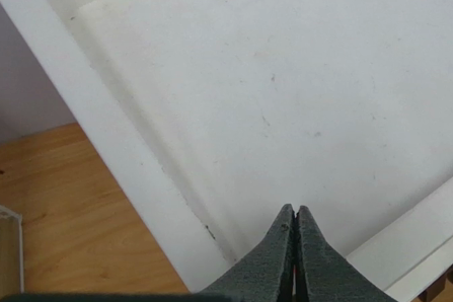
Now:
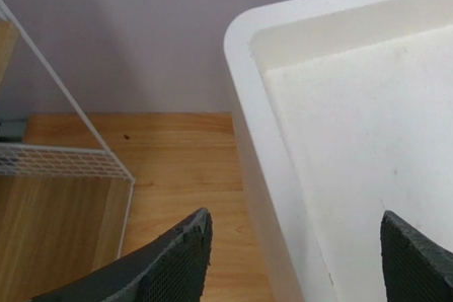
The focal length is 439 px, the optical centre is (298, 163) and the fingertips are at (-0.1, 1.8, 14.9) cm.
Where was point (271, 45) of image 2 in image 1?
out of view
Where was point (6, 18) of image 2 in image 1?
out of view
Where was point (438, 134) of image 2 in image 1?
[315, 20]
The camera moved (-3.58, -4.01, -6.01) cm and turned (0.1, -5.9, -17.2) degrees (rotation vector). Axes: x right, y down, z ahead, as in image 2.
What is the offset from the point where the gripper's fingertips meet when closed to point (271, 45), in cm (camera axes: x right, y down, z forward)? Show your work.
Same point in image 1: out of view, so can't triangulate
Depth by eye: about 25.3 cm
Right of the camera = (x - centre x) * depth / focal length = (271 - 298) * 25.3 / 439 = -1.6 cm
Down from the camera = (y - centre y) * depth / focal length = (45 - 163) * 25.3 / 439 = -6.8 cm
Offset = (right, down, depth) - fingertips = (-1.6, -6.8, 25.3) - (-0.1, 1.8, 14.9) = (-1.5, -8.6, 10.4) cm
Would the fingertips close on that exact spot? no
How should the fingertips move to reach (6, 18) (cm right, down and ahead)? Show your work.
Same point in image 1: out of view, so can't triangulate
Depth by eye: about 26.3 cm
Right of the camera: about -17.7 cm
Down from the camera: about -8.8 cm
Offset = (right, down, depth) - fingertips = (-17.7, -8.8, 26.3) - (-0.1, 1.8, 14.9) = (-17.6, -10.6, 11.4) cm
Would the fingertips close on that exact spot? no
